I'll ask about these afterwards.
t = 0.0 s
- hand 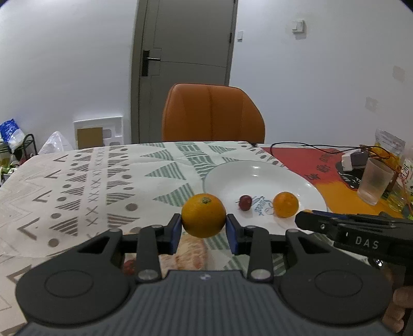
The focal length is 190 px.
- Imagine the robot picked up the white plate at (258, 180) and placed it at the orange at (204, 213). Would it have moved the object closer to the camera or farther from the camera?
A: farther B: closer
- B
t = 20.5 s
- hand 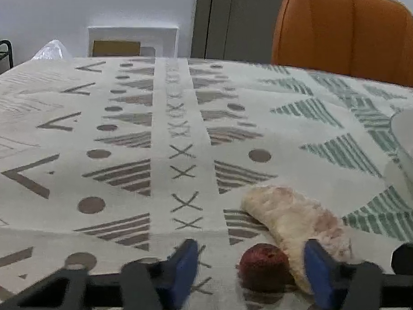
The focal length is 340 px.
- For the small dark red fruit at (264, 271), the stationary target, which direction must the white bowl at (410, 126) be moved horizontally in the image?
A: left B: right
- A
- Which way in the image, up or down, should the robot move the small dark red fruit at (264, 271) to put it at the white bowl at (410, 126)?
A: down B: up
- B
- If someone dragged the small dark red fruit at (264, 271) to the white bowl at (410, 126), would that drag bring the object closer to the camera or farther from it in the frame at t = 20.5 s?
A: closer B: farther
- B
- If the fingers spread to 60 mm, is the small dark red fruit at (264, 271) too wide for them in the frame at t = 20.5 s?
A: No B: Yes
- A
